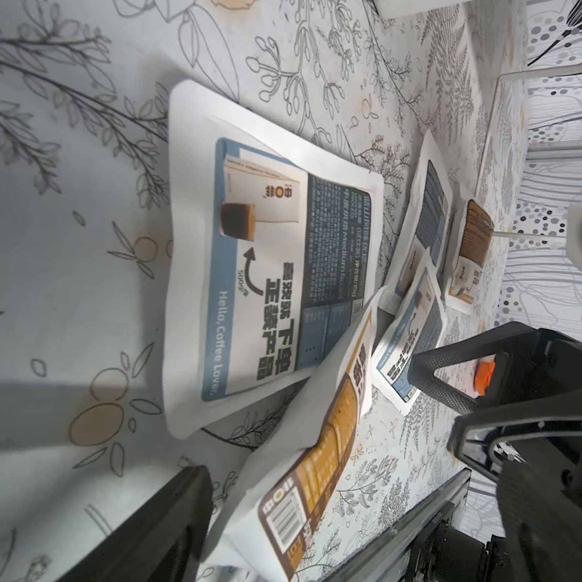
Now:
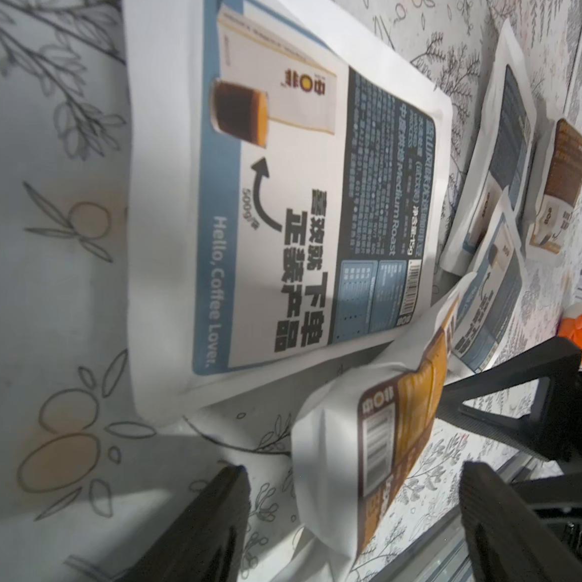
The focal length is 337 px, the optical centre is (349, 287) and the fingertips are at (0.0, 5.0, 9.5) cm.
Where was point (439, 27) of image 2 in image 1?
[380, 132]
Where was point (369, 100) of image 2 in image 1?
[322, 193]
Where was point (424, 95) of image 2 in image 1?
[362, 178]
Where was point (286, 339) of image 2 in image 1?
[265, 370]
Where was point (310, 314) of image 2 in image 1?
[281, 350]
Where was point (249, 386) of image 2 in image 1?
[239, 406]
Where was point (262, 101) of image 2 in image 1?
[251, 211]
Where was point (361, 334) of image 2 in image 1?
[317, 360]
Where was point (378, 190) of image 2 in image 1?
[329, 254]
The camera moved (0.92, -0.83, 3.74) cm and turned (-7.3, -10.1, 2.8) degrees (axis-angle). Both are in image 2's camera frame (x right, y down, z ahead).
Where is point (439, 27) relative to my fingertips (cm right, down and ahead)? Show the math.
In image 1: (380, 132)
Lens distortion: small
With the camera's turn undone = (380, 132) rotated by (7.3, 10.1, -2.8) degrees = (437, 67)
Shift in y = 67 - 27 = 40 px
Pixels from centre = 67 - 287 = -220 px
Depth = (focal length * move down - pixels from centre * move ahead) / shift = (337 * (-0.83) - (-220) * 3.74) / 40 = (-279.71 - (-822.8)) / 40 = 543.09 / 40 = 13.6 cm
Right of the camera: about 3.6 cm
Down from the camera: about -9.8 cm
From the fingertips = (right, down, depth) - fingertips = (3.6, -9.8, 13.6) - (0.0, 5.0, 9.5) = (3.6, -14.8, 4.1) cm
If I closed now, would that point be between the fingertips? no
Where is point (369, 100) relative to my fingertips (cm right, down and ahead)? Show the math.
In image 1: (322, 193)
Lens distortion: small, but non-square pixels can throw off triangulation
Depth: about 10.3 cm
Right of the camera: about 0.6 cm
Down from the camera: about -5.3 cm
From the fingertips = (right, down, depth) - fingertips = (0.6, -5.3, 10.3) - (0.0, 5.0, 9.5) = (0.6, -10.3, 0.8) cm
If I closed now, would that point be between the fingertips? no
